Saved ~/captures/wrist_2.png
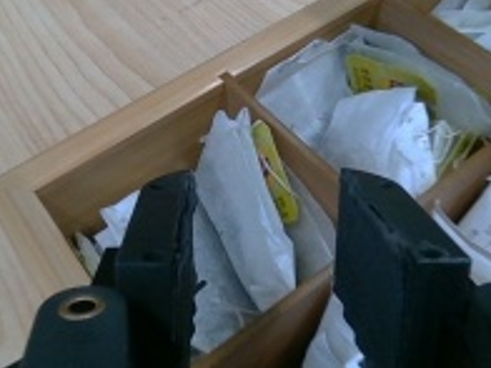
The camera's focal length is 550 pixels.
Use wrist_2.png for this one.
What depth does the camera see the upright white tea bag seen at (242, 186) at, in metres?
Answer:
0.153 m
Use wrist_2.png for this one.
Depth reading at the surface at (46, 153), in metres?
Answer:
0.156 m
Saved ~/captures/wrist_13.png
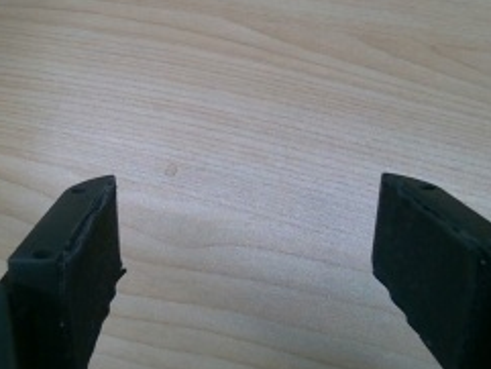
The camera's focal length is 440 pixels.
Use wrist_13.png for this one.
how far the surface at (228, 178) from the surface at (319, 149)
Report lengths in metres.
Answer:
0.036 m
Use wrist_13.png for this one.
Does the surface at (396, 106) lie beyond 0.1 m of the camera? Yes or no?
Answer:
yes
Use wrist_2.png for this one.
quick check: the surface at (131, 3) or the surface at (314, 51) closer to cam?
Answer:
the surface at (314, 51)
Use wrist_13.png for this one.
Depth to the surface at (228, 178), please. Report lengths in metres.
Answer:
0.168 m
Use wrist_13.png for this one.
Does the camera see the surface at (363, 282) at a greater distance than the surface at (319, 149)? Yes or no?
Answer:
no
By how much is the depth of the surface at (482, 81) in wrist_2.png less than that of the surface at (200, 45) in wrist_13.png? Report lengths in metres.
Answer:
0.028 m
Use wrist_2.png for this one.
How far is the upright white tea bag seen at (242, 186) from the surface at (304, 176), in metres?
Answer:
0.019 m
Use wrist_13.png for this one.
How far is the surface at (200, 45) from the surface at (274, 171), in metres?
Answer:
0.075 m
